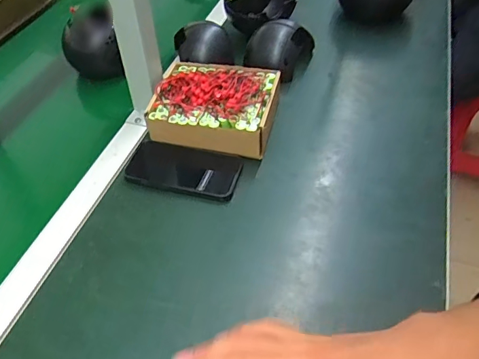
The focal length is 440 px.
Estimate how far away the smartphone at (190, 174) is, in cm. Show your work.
Edge pixels: (129, 160), (237, 180)
Real size parallel to the image plane ≈ 14.5 cm
Apparent size = √((237 − 129)² + (180 − 160)²) = 110 px
Distance from the camera = focal length × real size / apparent size = 440 × 14.5 / 110 = 58.0 cm
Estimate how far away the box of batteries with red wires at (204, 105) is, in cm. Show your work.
Edge pixels: (152, 96), (274, 118)
Real size parallel to the image plane ≈ 17.6 cm
Apparent size = √((274 − 152)² + (118 − 96)²) = 124 px
Distance from the camera = focal length × real size / apparent size = 440 × 17.6 / 124 = 62.5 cm
